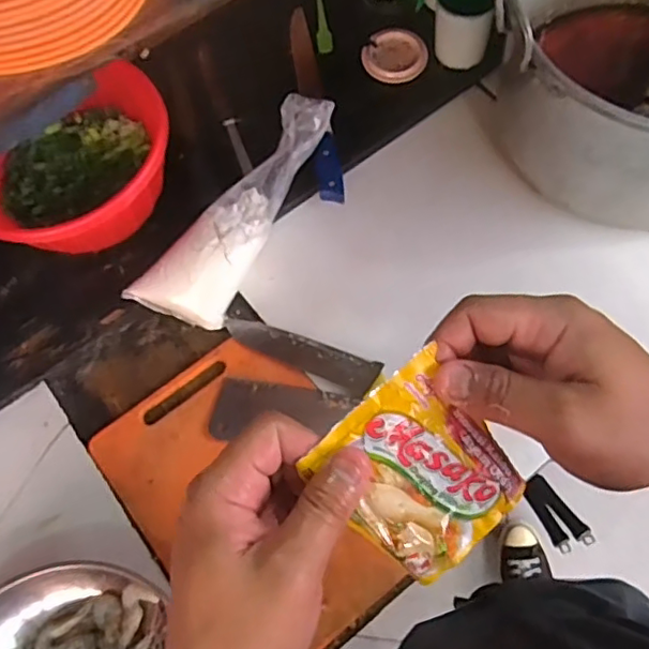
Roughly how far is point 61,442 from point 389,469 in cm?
49.7

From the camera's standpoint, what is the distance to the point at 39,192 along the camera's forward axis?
731 millimetres

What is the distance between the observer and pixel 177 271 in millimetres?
677

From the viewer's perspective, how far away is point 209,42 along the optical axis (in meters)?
0.847

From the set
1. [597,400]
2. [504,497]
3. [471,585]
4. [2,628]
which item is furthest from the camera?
[471,585]

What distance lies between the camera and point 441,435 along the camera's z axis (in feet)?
0.937

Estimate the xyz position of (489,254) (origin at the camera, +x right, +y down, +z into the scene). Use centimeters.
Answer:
(18.7, -7.9, 70.3)

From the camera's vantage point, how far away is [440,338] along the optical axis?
285 millimetres

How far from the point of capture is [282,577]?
0.804 ft

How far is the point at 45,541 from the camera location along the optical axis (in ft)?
2.033

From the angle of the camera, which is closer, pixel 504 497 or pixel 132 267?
pixel 504 497

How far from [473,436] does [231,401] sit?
42.1 centimetres

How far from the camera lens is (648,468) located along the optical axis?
247mm

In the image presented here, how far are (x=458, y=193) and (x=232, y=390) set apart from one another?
344 millimetres

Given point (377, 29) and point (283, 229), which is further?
point (377, 29)

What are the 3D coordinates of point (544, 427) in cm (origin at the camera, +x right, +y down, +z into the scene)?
(9.1, 4.3, 25.2)

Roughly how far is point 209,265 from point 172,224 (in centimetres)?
12.8

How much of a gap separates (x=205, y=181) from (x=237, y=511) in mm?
568

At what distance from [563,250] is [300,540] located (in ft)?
1.780

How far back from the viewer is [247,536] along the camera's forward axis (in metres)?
0.261

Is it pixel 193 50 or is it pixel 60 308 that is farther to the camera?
pixel 193 50

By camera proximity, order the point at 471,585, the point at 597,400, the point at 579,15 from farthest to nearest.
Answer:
the point at 471,585, the point at 579,15, the point at 597,400

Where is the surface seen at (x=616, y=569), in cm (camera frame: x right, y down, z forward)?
(53.6, 45.0, 110.6)
